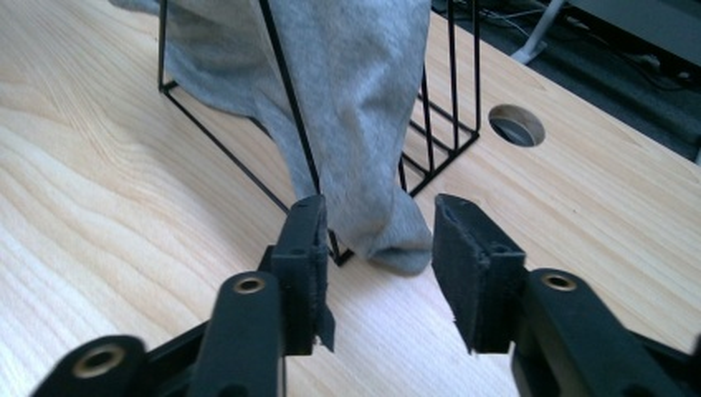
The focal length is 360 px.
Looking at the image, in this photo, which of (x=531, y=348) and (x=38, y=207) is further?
(x=38, y=207)

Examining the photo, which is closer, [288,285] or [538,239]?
[288,285]

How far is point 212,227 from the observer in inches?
8.49

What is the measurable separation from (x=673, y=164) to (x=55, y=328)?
1.487ft

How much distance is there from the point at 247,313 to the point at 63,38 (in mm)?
341

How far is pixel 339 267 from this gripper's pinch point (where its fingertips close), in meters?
0.107

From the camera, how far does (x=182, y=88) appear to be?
0.895 feet

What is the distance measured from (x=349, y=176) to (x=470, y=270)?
0.099 metres

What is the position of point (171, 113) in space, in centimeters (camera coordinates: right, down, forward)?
(-13.0, -6.2, 26.0)

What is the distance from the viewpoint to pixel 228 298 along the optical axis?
66 mm

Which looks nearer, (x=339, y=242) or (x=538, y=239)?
(x=339, y=242)

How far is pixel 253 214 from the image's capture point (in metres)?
0.225

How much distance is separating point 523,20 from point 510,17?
2.55 inches

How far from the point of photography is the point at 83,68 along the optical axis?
0.890 feet

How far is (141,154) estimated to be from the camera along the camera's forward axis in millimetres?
237

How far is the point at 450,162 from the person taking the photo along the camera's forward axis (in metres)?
0.272

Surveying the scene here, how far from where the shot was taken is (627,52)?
1.630 meters

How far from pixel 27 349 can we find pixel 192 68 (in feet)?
0.645

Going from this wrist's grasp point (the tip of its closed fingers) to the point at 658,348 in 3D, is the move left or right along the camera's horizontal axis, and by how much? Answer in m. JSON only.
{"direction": "right", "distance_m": 0.041}

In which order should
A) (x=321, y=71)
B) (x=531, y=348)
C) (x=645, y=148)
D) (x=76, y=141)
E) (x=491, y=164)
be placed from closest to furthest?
(x=531, y=348)
(x=321, y=71)
(x=76, y=141)
(x=491, y=164)
(x=645, y=148)

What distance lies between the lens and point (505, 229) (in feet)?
0.807

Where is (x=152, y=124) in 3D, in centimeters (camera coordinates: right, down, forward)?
(-13.9, -5.2, 25.2)

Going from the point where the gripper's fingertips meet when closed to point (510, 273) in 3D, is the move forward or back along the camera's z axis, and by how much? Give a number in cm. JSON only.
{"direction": "back", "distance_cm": 4.3}

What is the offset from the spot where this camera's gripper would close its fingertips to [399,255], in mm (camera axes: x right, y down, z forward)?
(21, 28, 105)

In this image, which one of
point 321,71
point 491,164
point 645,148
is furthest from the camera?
point 645,148

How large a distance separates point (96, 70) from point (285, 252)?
11.35 inches

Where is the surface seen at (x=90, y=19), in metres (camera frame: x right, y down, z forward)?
(-0.220, -0.152, 0.302)
